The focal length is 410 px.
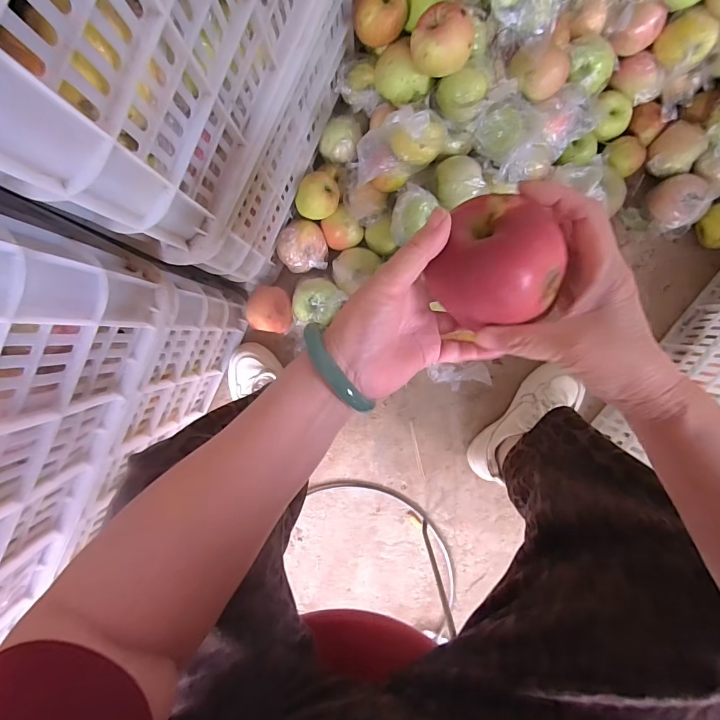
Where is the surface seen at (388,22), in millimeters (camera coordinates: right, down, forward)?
(34, -410, 487)

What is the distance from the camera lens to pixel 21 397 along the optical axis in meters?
0.292

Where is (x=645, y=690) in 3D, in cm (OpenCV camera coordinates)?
(18.9, 21.8, 28.3)

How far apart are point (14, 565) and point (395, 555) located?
545mm

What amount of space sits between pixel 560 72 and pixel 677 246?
0.351m

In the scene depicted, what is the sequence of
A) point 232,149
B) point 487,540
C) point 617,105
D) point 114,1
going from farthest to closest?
1. point 487,540
2. point 617,105
3. point 232,149
4. point 114,1

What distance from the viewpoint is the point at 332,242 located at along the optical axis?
66.3 cm

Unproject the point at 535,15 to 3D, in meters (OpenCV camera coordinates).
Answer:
(0.217, -0.428, 0.500)

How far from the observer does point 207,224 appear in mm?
414

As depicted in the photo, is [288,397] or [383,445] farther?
[383,445]

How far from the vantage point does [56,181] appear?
0.240 metres

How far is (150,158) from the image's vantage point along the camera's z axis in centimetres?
30.3

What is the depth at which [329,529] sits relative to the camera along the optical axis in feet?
2.410

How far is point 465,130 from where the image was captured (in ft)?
1.842

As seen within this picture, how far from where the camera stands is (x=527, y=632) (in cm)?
34.6

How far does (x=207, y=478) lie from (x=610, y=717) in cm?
32.1

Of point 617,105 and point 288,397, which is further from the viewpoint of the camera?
point 617,105

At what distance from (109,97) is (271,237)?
37.7 cm

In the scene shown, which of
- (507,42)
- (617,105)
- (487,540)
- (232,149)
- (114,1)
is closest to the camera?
(114,1)

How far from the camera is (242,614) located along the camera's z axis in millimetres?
302

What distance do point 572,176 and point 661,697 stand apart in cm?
60.6

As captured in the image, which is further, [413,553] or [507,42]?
[413,553]
